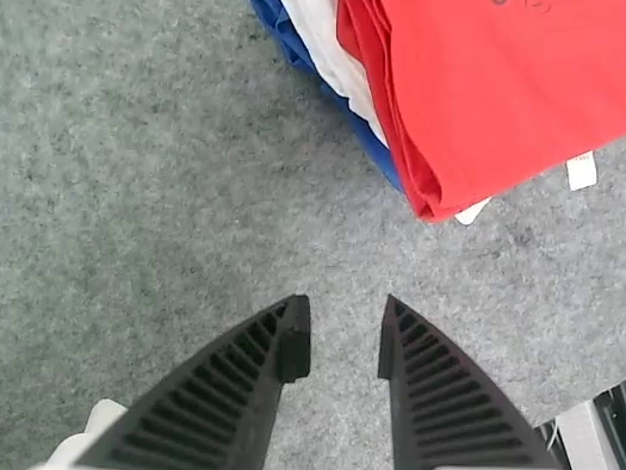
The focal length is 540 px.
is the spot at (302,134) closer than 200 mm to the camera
No.
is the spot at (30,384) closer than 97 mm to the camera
No.
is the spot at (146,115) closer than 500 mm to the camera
Yes.
